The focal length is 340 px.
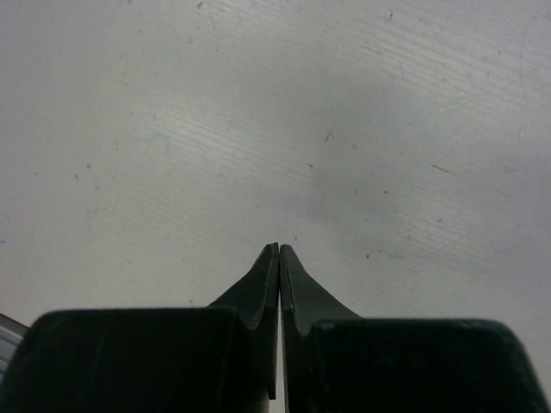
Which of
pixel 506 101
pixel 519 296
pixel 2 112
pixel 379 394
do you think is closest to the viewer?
pixel 379 394

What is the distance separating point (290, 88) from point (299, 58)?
1.6cm

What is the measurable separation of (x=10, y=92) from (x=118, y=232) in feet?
0.397

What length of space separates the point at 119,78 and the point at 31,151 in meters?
0.099

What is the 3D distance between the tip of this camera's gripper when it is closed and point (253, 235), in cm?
7.8

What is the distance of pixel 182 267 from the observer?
249 millimetres

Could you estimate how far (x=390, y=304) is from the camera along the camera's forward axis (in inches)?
8.58

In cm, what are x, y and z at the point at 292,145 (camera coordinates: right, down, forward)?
(0.6, -3.9, 19.9)

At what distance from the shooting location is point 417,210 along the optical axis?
0.194m

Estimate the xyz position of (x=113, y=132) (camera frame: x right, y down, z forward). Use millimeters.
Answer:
(-113, -53, 225)

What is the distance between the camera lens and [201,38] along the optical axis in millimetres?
190

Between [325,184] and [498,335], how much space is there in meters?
0.172

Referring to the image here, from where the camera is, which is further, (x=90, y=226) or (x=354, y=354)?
(x=90, y=226)

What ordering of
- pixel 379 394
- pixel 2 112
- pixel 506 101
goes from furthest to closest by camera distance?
pixel 2 112, pixel 506 101, pixel 379 394

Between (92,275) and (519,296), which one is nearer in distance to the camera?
(519,296)

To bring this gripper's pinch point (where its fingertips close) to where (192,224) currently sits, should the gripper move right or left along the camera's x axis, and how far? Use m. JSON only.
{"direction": "left", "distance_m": 0.061}

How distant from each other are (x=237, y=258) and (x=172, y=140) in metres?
0.089

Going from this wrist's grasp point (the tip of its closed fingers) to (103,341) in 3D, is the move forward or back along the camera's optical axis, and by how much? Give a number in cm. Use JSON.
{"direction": "back", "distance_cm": 11.7}

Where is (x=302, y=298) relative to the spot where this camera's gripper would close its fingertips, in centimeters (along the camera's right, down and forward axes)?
(0.6, 0.4, -6.4)

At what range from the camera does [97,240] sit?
0.855 ft

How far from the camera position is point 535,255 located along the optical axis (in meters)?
0.186

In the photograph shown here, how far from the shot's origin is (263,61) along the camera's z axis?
186mm

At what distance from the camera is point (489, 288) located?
19.9 cm

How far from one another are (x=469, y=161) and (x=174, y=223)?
0.188m

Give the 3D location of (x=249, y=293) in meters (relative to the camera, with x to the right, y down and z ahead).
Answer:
(-0.009, 0.022, 0.089)

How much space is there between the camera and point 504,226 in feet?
0.607

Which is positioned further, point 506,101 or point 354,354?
point 506,101
